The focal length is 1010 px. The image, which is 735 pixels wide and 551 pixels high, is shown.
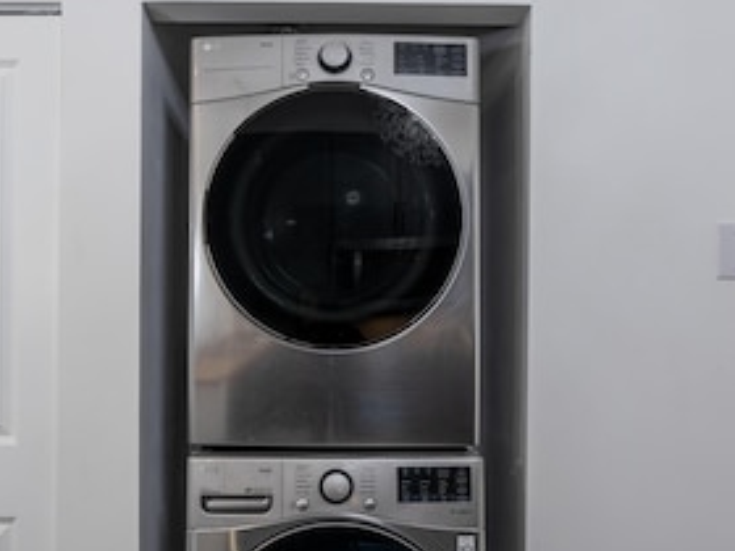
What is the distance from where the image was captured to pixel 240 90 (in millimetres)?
2240

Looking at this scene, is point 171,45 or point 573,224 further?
point 171,45

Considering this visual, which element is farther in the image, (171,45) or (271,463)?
(171,45)

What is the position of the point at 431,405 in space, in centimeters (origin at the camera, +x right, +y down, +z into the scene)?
(14, 29, 220)

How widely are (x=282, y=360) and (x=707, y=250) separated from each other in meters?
0.98

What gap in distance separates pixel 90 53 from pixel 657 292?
137cm

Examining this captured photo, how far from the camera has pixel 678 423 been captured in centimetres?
227

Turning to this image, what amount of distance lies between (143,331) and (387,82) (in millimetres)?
773

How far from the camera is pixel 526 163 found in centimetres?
233

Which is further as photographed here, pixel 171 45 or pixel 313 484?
pixel 171 45

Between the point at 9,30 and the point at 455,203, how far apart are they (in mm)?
1079

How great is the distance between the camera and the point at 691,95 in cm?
233

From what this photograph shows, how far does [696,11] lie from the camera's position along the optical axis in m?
2.35

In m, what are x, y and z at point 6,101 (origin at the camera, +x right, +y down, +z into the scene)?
(-0.82, -0.39, 2.29)

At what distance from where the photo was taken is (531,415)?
226 centimetres

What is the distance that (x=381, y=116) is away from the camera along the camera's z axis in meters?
2.25

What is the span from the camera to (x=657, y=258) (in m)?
2.30

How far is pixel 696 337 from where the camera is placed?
2.29m

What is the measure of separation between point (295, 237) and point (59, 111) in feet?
1.99

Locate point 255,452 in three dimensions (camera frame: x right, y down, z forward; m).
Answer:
(-0.25, 0.39, 2.19)

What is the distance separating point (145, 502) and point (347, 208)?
2.67ft
